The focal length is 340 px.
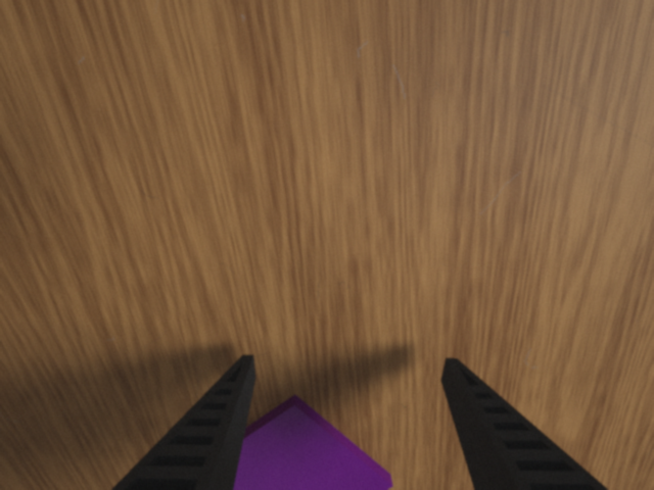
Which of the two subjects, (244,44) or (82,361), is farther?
(82,361)

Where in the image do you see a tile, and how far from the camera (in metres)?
[304,454], 0.170 metres

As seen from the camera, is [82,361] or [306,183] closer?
[306,183]

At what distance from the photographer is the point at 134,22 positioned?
4.06 inches

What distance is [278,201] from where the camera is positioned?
0.13m

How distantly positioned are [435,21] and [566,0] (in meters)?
0.04

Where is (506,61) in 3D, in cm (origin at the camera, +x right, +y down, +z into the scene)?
(5.9, -6.1, 11.1)

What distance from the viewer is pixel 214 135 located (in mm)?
116

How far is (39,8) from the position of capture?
0.331 feet

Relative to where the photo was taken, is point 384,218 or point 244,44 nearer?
point 244,44

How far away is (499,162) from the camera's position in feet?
0.41

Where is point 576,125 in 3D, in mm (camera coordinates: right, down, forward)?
(89, -43, 119)

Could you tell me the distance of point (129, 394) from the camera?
16.0 cm

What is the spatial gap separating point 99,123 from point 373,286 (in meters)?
0.12

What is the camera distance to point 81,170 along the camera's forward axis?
0.12m

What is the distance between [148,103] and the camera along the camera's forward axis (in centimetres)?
11.2

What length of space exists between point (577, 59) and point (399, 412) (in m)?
0.17

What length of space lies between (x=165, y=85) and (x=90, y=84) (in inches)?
0.94
